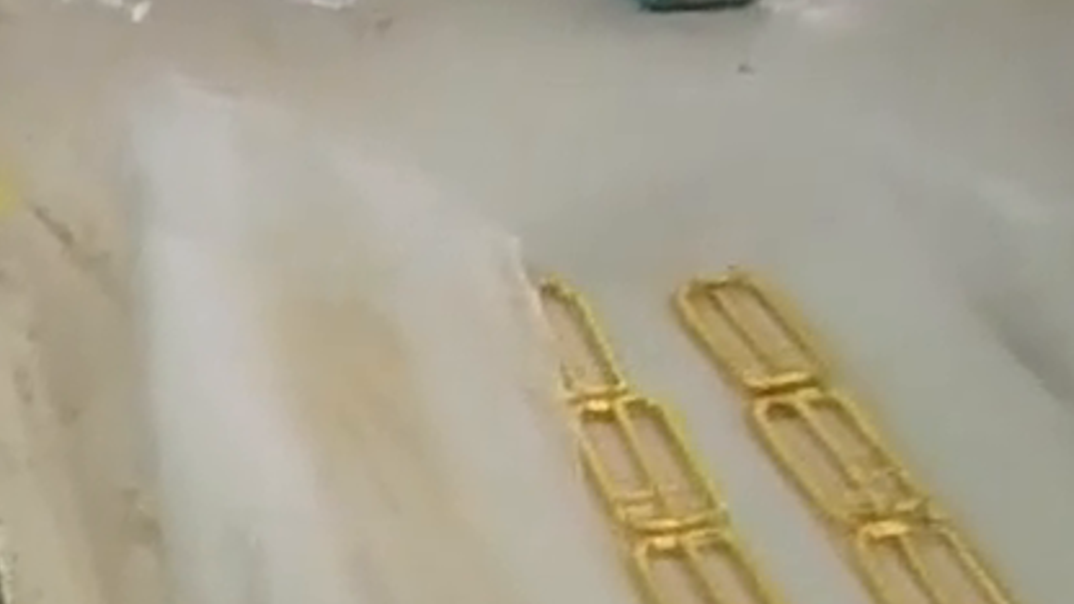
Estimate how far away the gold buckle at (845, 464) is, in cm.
53.8
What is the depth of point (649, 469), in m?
0.531
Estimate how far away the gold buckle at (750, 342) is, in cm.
57.7
